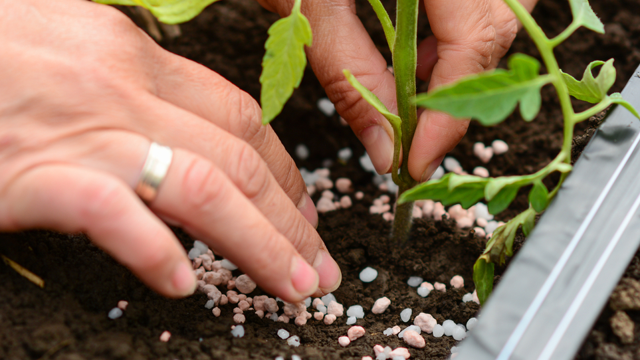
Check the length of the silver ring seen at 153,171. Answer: Approx. 1.9 centimeters
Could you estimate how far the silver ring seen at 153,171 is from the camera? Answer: Approx. 23.9 centimeters
